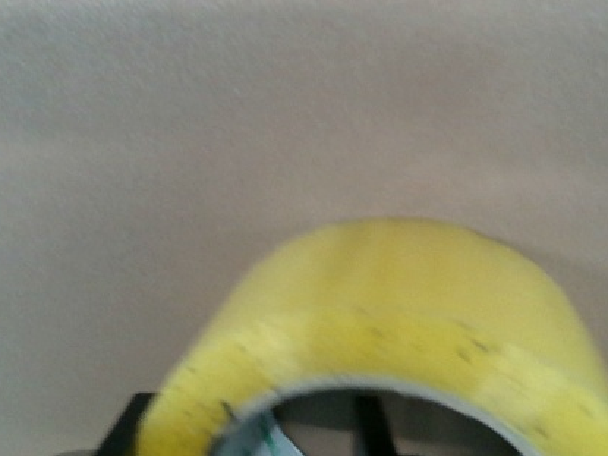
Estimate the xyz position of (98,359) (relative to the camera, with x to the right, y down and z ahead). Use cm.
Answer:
(-6.5, 4.2, 17.9)

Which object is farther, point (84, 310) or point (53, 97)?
point (84, 310)

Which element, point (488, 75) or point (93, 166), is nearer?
point (488, 75)

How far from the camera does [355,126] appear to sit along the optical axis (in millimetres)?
134

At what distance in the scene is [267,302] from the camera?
0.370 feet

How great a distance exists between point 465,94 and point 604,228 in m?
0.044

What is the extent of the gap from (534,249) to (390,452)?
2.26 inches

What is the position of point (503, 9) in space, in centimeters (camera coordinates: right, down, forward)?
(4.1, -4.5, 11.9)

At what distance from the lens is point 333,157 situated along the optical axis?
13.8cm

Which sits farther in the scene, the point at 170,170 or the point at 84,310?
the point at 84,310

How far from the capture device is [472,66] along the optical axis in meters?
0.124

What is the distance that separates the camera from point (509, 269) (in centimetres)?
12.6

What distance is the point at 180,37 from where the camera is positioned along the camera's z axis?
137mm

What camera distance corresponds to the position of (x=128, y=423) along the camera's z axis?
140 millimetres

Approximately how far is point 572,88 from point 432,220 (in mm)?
42

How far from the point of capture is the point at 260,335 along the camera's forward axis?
104mm

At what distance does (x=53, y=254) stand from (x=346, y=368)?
0.354 ft
